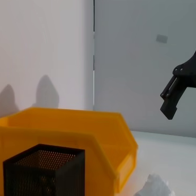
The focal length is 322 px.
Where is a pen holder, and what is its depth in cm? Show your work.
Pixel: (45, 170)
Edges: (3, 170), (84, 170)
Apparent size = 84 - 3 = 81 px
Real size: about 9.7 cm
Depth = focal length * real size / apparent size = 322 * 9.7 / 81 = 38.6 cm
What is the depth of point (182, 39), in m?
0.884
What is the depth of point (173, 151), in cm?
74.9
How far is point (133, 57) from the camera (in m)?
0.924
